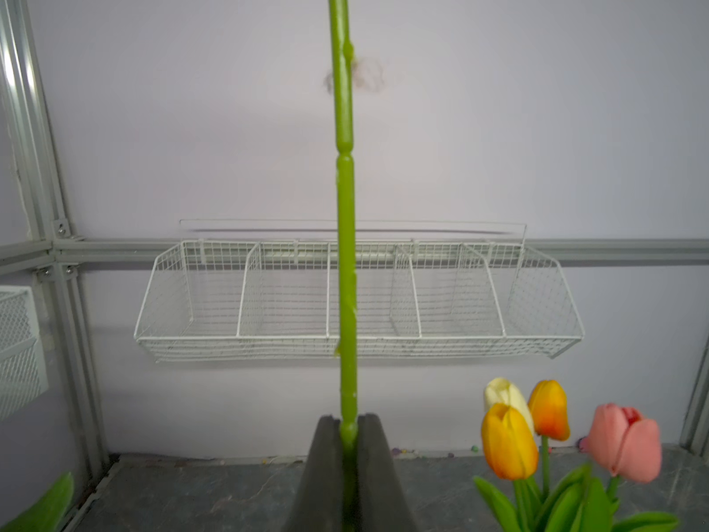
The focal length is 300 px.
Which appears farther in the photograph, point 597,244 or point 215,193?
point 597,244

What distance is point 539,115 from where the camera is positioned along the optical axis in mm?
488

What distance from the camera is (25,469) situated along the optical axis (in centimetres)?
42.1

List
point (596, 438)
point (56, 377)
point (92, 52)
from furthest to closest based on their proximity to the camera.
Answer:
point (56, 377) > point (92, 52) > point (596, 438)

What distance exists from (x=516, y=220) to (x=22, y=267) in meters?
0.77

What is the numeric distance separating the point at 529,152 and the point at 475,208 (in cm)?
11.7

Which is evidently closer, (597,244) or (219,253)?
(219,253)

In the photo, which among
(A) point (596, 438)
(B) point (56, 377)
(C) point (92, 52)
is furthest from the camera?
(B) point (56, 377)

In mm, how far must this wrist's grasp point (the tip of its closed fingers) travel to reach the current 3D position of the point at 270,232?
429

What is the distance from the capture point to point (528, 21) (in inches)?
17.84

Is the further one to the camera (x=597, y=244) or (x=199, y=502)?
(x=597, y=244)

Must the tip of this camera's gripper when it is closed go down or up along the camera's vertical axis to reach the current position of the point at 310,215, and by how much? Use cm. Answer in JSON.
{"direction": "up", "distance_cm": 12.8}

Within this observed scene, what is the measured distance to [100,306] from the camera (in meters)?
0.49

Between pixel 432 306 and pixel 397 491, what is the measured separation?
1.717ft

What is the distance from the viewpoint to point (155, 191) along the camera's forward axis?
1.481 feet

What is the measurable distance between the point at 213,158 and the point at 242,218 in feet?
0.31

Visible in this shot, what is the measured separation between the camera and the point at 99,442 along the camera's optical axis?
0.53 metres

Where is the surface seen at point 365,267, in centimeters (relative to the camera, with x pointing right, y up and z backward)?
(1.9, -0.3, -53.0)

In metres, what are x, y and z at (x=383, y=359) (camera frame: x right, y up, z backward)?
(0.053, -0.168, -0.579)

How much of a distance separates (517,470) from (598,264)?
51.4 centimetres

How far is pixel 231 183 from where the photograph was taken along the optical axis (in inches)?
18.26

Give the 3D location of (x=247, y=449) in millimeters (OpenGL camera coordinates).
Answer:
(-209, -330, -571)

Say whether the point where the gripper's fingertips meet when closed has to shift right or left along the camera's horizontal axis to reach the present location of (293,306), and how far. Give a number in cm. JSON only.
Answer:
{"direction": "left", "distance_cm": 10.6}

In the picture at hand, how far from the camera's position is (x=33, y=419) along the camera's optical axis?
0.43 m

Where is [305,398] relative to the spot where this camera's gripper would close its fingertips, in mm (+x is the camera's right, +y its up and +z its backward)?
(-90, -188, -477)

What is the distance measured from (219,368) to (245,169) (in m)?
0.34

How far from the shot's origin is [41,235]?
1.436 ft
